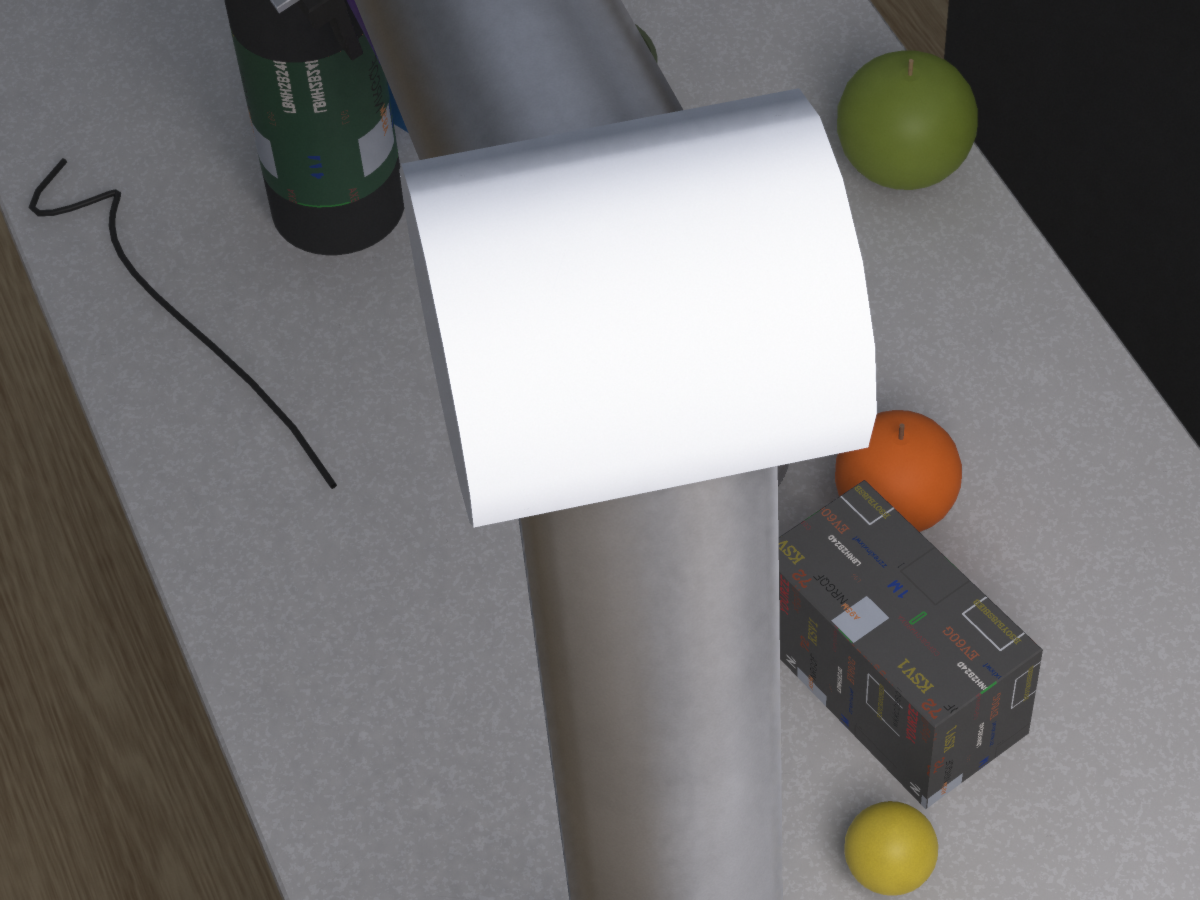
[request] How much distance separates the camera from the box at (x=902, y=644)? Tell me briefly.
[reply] It's about 1192 mm away.
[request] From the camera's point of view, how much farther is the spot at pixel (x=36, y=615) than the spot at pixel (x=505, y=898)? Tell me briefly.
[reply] About 1154 mm.
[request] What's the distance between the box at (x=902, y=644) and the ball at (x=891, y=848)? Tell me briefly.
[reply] 93 mm
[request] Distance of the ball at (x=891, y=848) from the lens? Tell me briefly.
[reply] 1171 mm.
